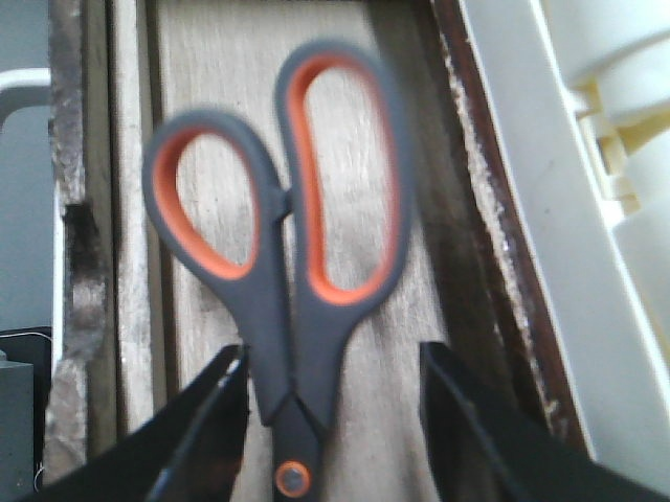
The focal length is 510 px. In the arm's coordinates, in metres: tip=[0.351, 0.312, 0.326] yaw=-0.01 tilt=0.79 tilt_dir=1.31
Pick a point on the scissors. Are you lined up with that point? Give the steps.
Scissors: pixel (274, 315)
Spot straight below the gripper: (335, 383)
Gap right in the image ≈ -0.014 m
Gap up in the image ≈ 0.017 m
Image right, in the arm's axes = (cos(yaw), sin(yaw)) = (cos(-0.01), sin(-0.01)) = (1.000, -0.010)
Image up, in the arm's axes = (-sin(yaw), cos(yaw)) = (0.010, 1.000)
Move = gap right × image right + gap up × image up = -0.014 × (1.000, -0.010) + 0.017 × (0.010, 1.000) = (-0.014, 0.017) m
New position = tip + move = (0.351, 0.312) + (-0.014, 0.017) = (0.337, 0.329) m
Length of the move = √((-0.014)² + 0.017²) = 0.022 m
Lined up (within 0.02 m)? 0.022 ≥ 0.02, so no
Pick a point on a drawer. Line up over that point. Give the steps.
Drawer: pixel (225, 73)
Spot straight below the gripper: (335, 383)
Gap right in the image ≈ -0.031 m
Gap up in the image ≈ 0.147 m
Image right, in the arm's axes = (cos(yaw), sin(yaw)) = (cos(-0.01), sin(-0.01)) = (1.000, -0.010)
Image up, in the arm's axes = (-sin(yaw), cos(yaw)) = (0.010, 1.000)
Move = gap right × image right + gap up × image up = -0.031 × (1.000, -0.010) + 0.147 × (0.010, 1.000) = (-0.030, 0.147) m
New position = tip + move = (0.351, 0.312) + (-0.030, 0.147) = (0.321, 0.459) m
Length of the move = √((-0.030)² + 0.147²) = 0.150 m
Lined up before moving (within 0.02 m)? 0.150 ≥ 0.02, so no
